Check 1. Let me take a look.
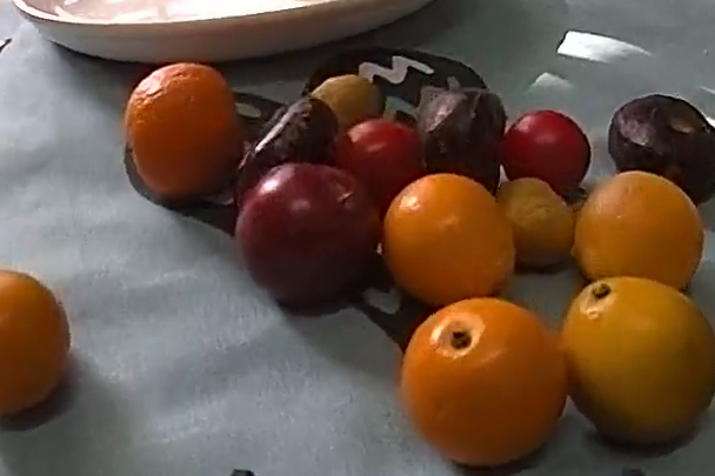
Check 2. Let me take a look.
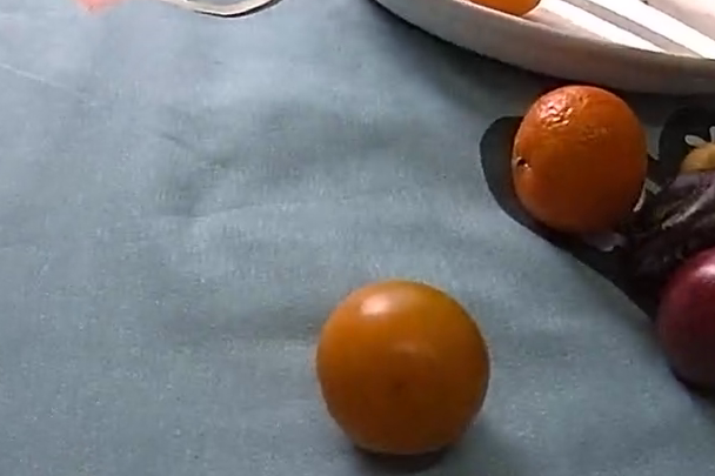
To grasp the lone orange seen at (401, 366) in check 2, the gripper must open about four centimetres.
